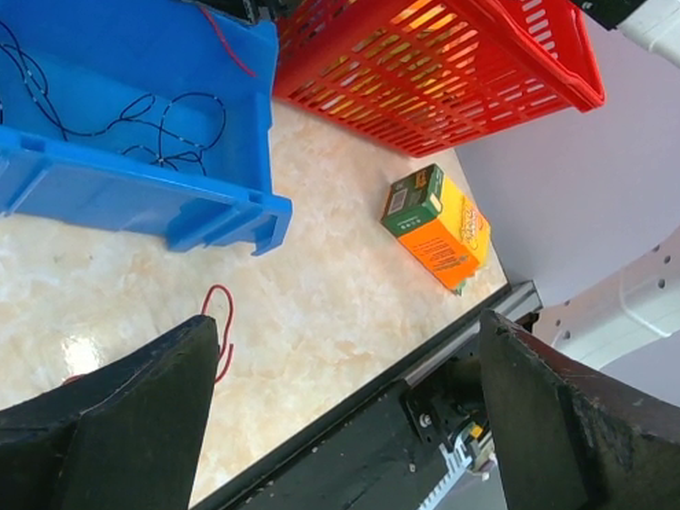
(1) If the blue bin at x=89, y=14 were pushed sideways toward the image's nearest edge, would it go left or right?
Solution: Left.
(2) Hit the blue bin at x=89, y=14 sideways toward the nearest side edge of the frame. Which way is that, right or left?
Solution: Left.
